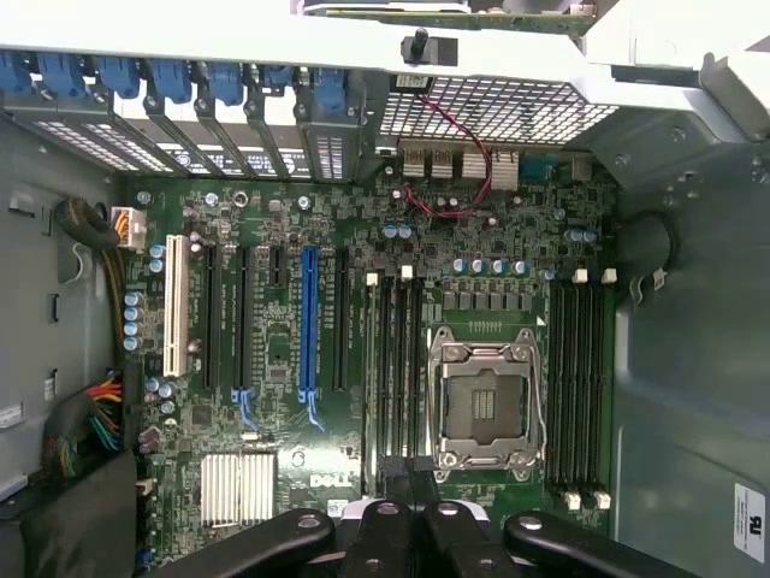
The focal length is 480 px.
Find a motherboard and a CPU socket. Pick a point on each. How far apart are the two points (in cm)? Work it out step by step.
Motherboard: pixel (319, 330), depth ≈ 30.7 cm
CPU socket: pixel (490, 426), depth ≈ 31.5 cm
Offset in the image plane ≈ 13.0 cm
Depth offset = 31.5 - 30.7 = 0.8 cm
Straight-line distance = √(offset in the image plane² + depth offset²) = √(13.0² + 0.8²) = 13.0 cm
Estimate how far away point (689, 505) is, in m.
0.253
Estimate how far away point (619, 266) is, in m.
0.323
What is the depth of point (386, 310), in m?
0.309
